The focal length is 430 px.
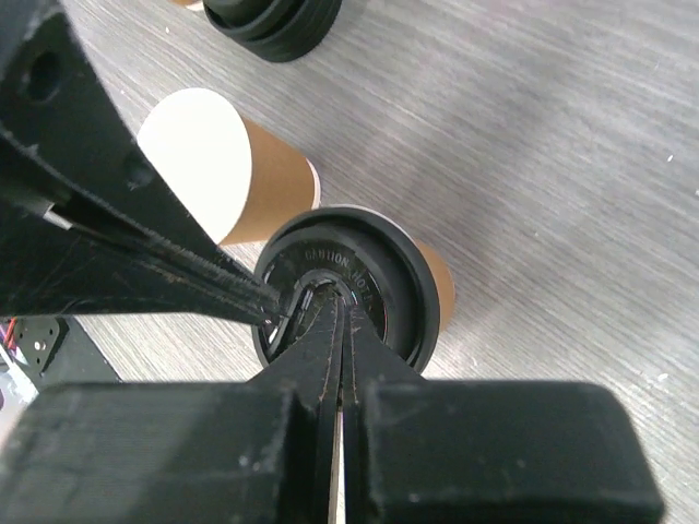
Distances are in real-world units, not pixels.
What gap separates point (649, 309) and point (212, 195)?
228 mm

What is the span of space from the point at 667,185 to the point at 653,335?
0.245 ft

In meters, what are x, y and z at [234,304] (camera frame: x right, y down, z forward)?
(-0.038, 0.014, 0.137)

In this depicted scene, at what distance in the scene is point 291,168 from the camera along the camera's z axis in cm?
25.5

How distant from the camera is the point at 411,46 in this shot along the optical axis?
0.265m

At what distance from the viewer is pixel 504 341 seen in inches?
9.55

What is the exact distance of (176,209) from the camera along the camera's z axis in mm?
110

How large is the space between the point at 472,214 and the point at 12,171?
22.1 centimetres

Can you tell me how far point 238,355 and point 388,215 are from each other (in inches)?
6.35

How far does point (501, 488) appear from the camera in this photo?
29mm

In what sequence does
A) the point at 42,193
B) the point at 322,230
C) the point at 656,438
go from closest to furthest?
the point at 42,193
the point at 322,230
the point at 656,438

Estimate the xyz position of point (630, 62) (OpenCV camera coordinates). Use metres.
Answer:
(0.141, -0.100, 0.213)

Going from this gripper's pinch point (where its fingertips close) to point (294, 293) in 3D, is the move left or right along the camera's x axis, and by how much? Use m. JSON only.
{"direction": "left", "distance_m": 0.020}

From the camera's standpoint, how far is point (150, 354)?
1.237ft

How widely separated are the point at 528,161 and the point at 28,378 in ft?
1.754

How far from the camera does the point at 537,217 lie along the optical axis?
0.767ft

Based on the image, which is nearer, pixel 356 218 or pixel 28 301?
pixel 28 301

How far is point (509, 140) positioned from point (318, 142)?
4.97 inches

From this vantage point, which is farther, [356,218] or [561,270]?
[561,270]

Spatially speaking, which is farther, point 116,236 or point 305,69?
point 305,69

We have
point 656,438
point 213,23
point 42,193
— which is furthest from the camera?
point 213,23

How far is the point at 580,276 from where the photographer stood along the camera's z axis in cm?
22.5

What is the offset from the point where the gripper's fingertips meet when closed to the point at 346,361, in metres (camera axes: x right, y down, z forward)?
(0.002, 0.003, -0.059)

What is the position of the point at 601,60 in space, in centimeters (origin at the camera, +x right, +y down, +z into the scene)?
(13.0, -10.4, 21.9)

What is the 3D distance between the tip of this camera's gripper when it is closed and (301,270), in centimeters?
3.3

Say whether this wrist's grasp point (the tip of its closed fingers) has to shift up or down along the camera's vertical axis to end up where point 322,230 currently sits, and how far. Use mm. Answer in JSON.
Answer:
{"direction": "up", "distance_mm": 30}

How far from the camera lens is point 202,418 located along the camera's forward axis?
0.033 metres
